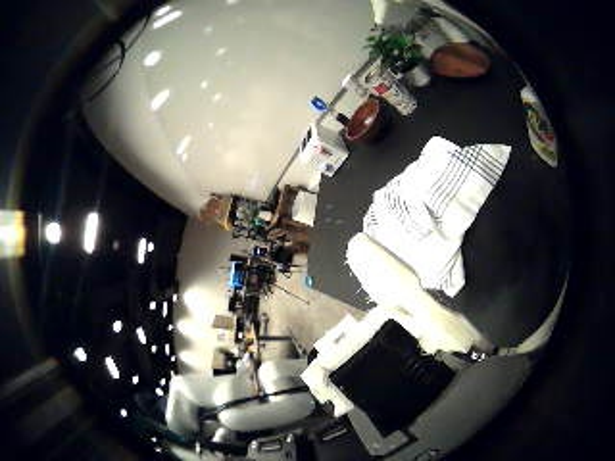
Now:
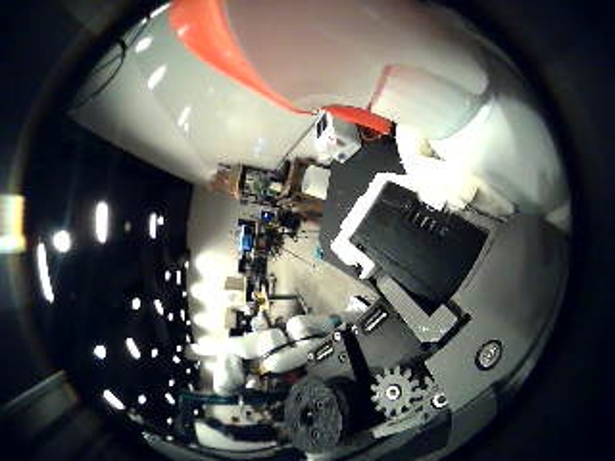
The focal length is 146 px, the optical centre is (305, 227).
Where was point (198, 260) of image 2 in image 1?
[187, 295]
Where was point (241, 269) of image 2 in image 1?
[231, 308]
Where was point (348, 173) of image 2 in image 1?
[335, 189]
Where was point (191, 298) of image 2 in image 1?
[177, 333]
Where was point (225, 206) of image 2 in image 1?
[217, 241]
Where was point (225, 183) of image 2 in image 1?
[216, 212]
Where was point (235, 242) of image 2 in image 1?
[225, 279]
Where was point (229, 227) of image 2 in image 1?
[220, 263]
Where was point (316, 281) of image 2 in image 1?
[311, 320]
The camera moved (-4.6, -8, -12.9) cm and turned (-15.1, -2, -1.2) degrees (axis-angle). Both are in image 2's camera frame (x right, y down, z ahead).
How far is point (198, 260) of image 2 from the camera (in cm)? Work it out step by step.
In image 1: (187, 295)
Lens distortion: too large to triangulate
Estimated depth ≈ 495.8 cm
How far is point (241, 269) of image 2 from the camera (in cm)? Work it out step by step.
In image 1: (231, 308)
Lens distortion: too large to triangulate
Estimated depth ≈ 538.8 cm
